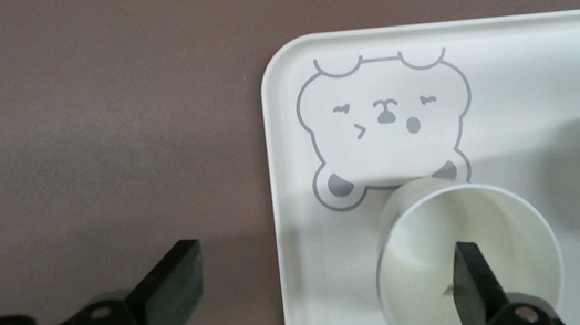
From the hand's current position, the cup at (423,268) is to the right.
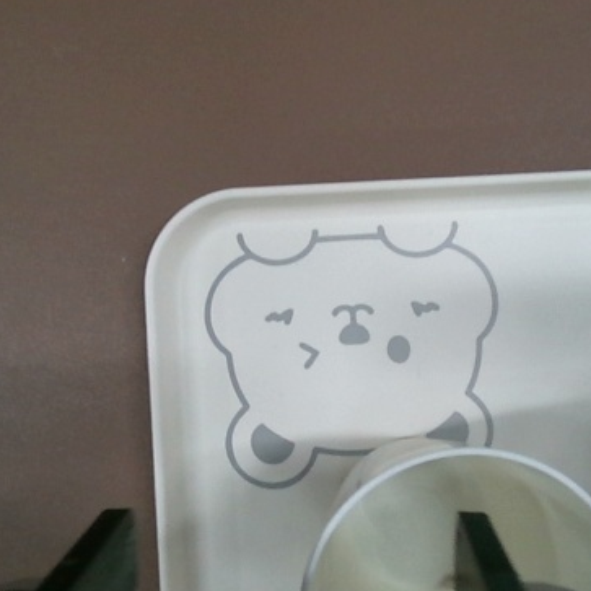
From the hand's current position, the tray at (590,290) is to the right.
